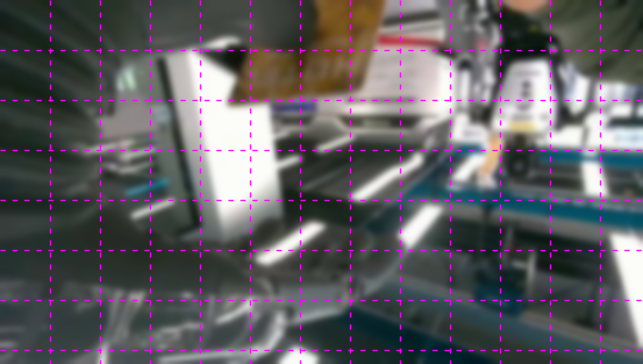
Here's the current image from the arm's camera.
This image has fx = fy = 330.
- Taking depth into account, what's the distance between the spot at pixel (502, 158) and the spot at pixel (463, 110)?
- The distance is about 1.2 feet.
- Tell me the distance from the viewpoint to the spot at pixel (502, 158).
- 6.3 feet.
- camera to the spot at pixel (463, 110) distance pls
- It's 6.5 feet away.
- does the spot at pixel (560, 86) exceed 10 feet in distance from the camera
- no
